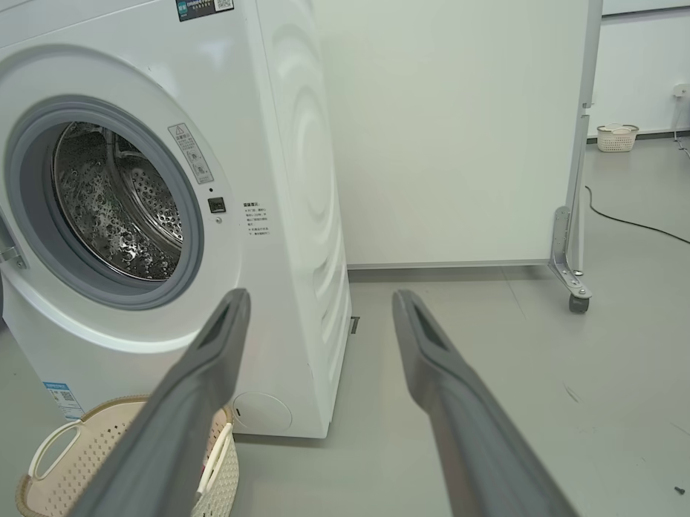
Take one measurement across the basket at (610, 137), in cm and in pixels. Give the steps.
Actual size ≈ 23.5 cm
Opposite edges: (597, 137), (635, 137)
Size in the image = 635 − 597 = 38 px
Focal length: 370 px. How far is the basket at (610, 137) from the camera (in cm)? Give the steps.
Distance from the camera = focal length × actual size ÷ size in the image = 370 × 23.5 ÷ 38 = 228.8 cm
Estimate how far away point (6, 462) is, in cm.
81.2
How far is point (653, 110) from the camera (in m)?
2.46
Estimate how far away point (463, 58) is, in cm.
88.9
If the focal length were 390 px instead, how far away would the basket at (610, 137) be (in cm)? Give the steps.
Distance from the camera = focal length × actual size ÷ size in the image = 390 × 23.5 ÷ 38 = 241.2 cm
